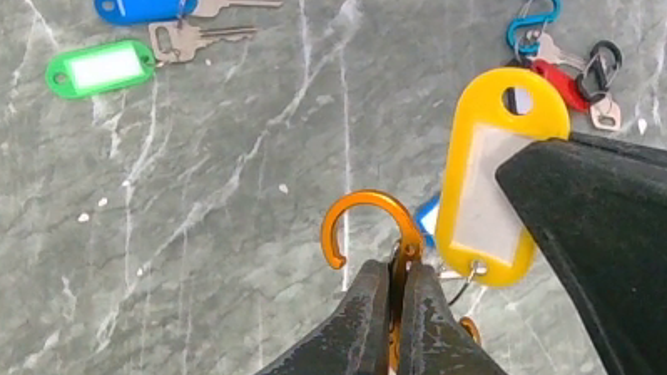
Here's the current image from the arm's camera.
the depth move for the green plastic tag at pixel column 101, row 71 to reach the yellow plastic key tag at pixel column 483, row 188, relative to the camera, is closer
the way the green plastic tag at pixel column 101, row 71 has to move sideways to be horizontally centred in the shot: right.
Since the green plastic tag at pixel column 101, row 71 won't move, the yellow plastic key tag at pixel column 483, row 188 must go to the left in the image to meet it.
Looking at the image, the yellow plastic key tag at pixel column 483, row 188 is positioned relative to the green plastic tag at pixel column 101, row 71 in this vertical direction: down.
